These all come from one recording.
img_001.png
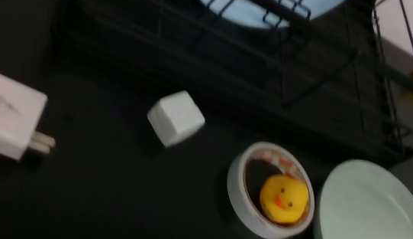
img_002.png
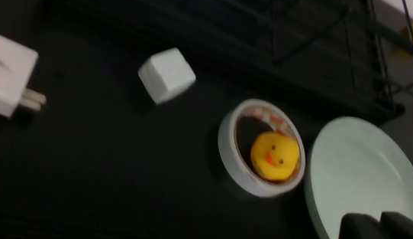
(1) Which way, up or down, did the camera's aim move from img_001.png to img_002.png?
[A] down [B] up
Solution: A
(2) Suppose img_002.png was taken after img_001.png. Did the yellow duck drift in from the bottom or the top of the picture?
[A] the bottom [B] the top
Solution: A
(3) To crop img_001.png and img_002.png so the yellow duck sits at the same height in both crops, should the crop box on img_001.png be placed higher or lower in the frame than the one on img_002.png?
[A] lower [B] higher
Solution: A
